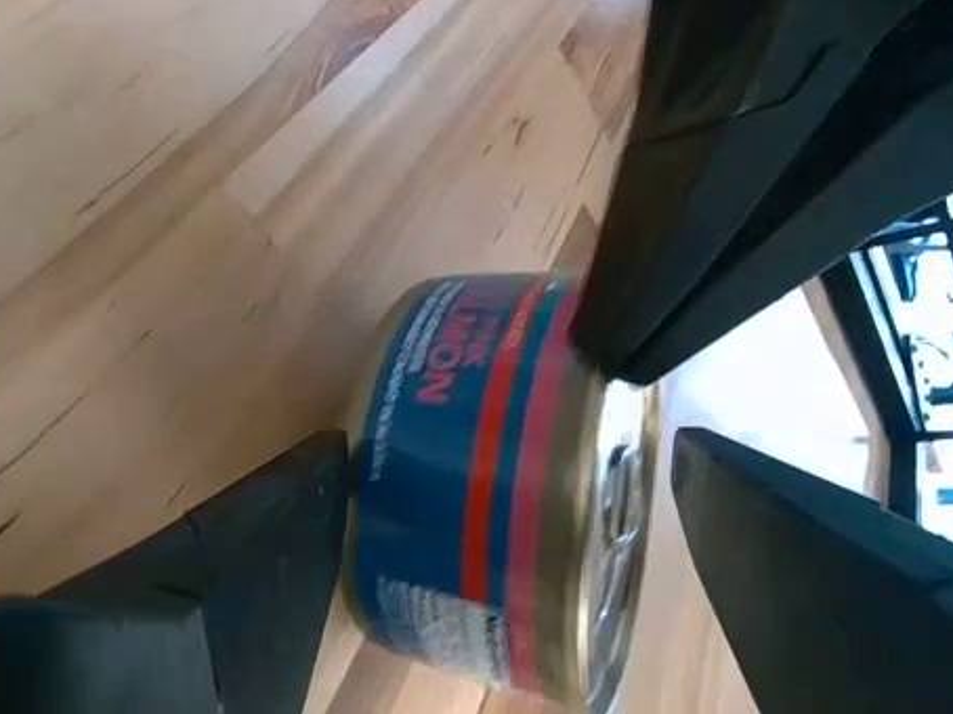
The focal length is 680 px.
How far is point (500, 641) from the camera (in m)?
0.105
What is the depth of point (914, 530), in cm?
7.1
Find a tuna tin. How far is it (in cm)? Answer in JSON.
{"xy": [506, 444], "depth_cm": 10.2}
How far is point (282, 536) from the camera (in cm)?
7.6
